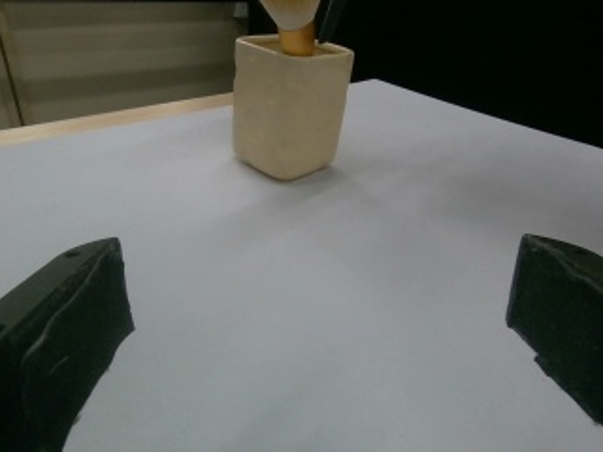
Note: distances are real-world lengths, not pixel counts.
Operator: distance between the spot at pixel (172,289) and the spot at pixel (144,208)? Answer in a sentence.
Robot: The vector from the spot at pixel (172,289) to the spot at pixel (144,208) has a length of 9.5 cm.
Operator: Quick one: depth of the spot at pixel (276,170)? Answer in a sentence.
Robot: The depth of the spot at pixel (276,170) is 35.9 cm.
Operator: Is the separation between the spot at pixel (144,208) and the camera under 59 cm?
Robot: Yes.
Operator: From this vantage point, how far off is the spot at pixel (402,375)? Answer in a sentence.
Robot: Along the camera's viewing axis, the spot at pixel (402,375) is 21.1 cm out.
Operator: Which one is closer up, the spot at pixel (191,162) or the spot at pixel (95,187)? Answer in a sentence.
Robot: Of the spot at pixel (95,187) and the spot at pixel (191,162), the one nearer the lens is the spot at pixel (95,187).
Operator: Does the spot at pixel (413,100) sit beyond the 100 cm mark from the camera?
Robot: No.
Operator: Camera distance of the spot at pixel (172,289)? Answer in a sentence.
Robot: Relative to the camera, the spot at pixel (172,289) sits at a depth of 24.0 cm.
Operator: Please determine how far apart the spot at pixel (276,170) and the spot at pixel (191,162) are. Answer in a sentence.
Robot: From the spot at pixel (276,170) to the spot at pixel (191,162) it is 8.5 cm.
